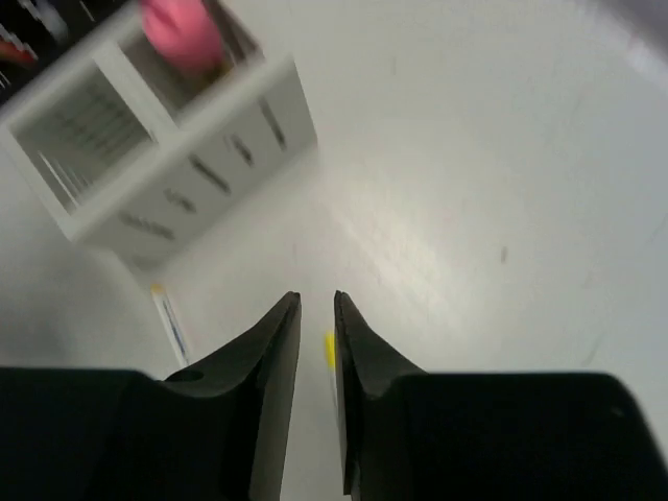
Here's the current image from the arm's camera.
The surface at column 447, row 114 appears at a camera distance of 40.5 cm.
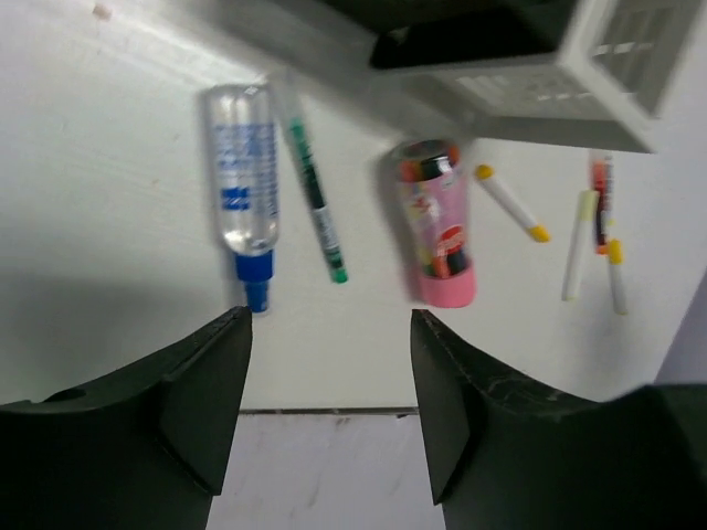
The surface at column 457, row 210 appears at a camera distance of 29.1 cm.
